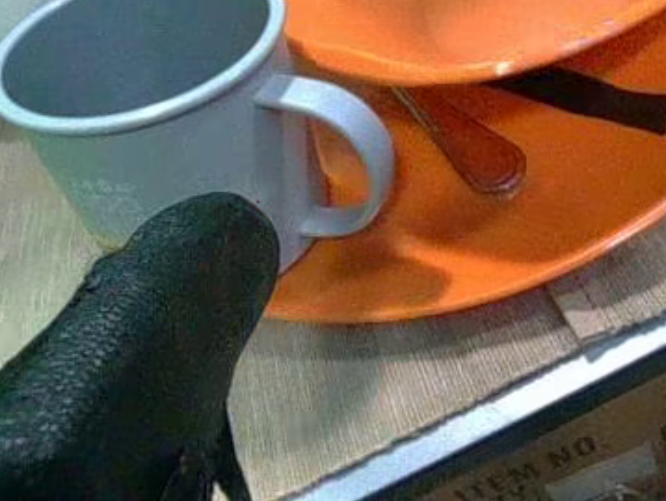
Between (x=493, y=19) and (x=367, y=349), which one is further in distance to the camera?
(x=493, y=19)

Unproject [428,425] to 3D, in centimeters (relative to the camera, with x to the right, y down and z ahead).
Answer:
(2.7, 4.8, 21.5)

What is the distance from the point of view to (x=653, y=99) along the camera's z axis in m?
0.229

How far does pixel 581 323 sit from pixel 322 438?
8.1 cm

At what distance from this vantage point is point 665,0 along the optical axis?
0.172m

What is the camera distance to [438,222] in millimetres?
239

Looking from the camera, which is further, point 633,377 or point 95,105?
point 95,105

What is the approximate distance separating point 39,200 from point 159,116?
0.176 meters

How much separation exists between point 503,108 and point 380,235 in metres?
0.063

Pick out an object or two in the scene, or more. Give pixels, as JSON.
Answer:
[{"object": "cup", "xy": [147, 108]}]

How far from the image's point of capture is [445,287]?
0.728ft

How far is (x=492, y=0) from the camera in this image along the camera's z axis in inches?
11.37

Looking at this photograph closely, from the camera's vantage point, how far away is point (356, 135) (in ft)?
0.644

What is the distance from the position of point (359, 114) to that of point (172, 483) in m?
0.134

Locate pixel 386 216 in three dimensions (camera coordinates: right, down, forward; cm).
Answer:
(1.7, -1.1, 24.6)

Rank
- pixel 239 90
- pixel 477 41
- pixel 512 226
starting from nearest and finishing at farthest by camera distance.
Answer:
pixel 239 90, pixel 512 226, pixel 477 41

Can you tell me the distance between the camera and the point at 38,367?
0.068 metres

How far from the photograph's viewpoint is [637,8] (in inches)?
6.76
